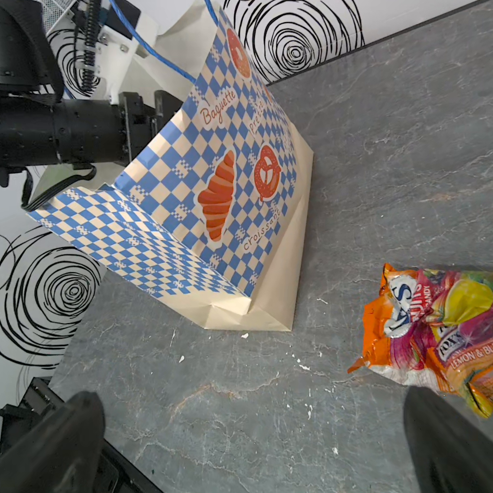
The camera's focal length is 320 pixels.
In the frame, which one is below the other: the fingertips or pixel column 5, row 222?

the fingertips

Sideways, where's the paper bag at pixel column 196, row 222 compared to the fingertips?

4.4 centimetres left

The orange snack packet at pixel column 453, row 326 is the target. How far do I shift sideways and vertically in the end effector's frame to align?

16.0 centimetres right, 9.6 centimetres down

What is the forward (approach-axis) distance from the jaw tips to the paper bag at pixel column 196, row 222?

18.0 centimetres

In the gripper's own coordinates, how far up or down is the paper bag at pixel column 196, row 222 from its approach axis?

3.7 centimetres down

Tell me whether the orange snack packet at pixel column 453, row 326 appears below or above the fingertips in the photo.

above

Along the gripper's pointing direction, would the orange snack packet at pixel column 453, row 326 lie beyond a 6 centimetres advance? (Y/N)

Y

